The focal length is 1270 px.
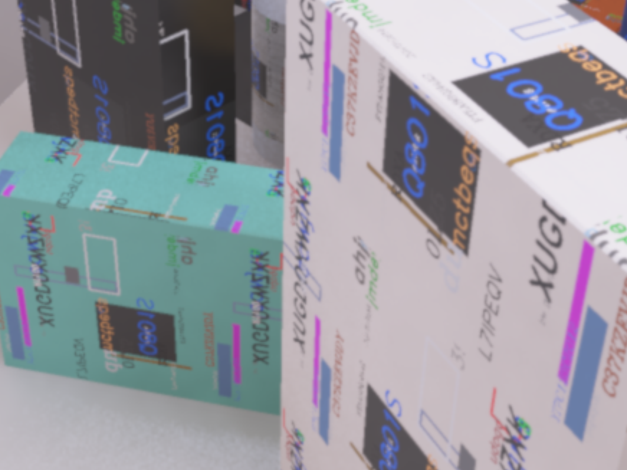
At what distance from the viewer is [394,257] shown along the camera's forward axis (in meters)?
0.325

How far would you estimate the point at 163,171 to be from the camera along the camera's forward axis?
1.556 feet

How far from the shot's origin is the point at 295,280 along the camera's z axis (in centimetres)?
39.0

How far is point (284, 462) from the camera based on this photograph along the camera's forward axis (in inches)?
17.67

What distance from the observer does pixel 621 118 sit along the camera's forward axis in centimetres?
27.9

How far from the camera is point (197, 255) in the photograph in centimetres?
45.9

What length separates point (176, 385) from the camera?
1.652 ft

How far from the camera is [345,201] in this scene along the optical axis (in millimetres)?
341
